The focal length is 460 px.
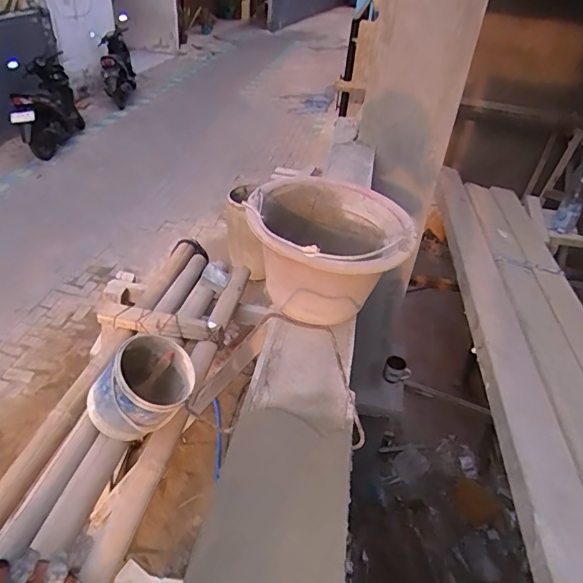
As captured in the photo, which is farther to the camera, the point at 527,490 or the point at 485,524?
the point at 485,524

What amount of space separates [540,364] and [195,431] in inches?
71.17

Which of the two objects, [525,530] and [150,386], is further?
[150,386]

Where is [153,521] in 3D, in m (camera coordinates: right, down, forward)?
(-0.659, 1.101, 2.220)

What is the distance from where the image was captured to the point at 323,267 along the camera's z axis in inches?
23.26

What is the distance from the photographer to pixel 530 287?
4.174 ft

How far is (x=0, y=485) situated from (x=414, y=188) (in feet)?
4.179

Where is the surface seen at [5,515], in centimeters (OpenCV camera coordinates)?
(-55.0, 43.1, 89.3)

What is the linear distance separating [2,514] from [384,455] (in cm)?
182.1

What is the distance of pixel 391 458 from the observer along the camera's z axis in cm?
231.6

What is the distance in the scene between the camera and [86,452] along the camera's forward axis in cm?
101.0

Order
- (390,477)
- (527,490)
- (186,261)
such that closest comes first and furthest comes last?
(527,490), (186,261), (390,477)

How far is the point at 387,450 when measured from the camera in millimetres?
2378

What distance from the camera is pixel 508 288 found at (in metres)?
1.332

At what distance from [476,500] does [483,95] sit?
2.031 metres

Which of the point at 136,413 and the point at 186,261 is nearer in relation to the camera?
the point at 136,413

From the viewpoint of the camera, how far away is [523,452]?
0.925m

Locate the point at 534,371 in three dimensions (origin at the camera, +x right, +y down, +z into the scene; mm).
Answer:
(579, 189, 1104)

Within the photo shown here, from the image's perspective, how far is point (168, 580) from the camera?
75.94 inches

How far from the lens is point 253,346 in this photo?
1.445 metres

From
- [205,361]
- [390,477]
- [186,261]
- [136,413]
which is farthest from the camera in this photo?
[390,477]

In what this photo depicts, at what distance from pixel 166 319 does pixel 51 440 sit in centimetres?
39.7

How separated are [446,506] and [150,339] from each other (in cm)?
168.3
